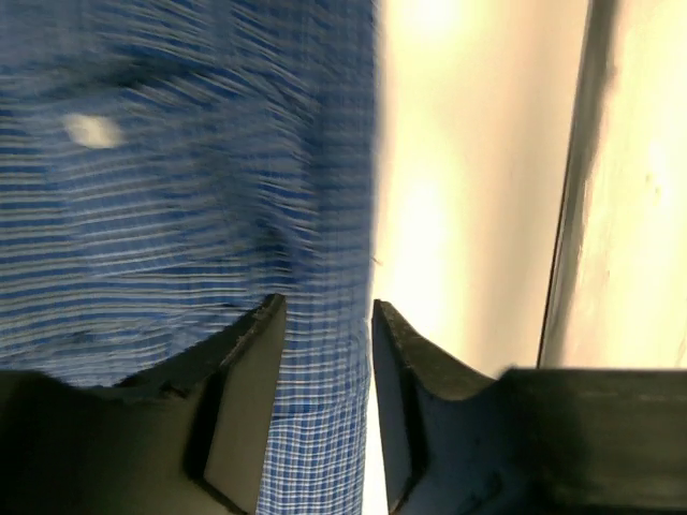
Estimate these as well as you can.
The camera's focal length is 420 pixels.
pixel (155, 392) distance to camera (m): 0.07
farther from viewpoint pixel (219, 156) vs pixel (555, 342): pixel (555, 342)
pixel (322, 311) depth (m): 0.21
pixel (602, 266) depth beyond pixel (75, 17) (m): 0.10
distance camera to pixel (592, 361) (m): 0.28
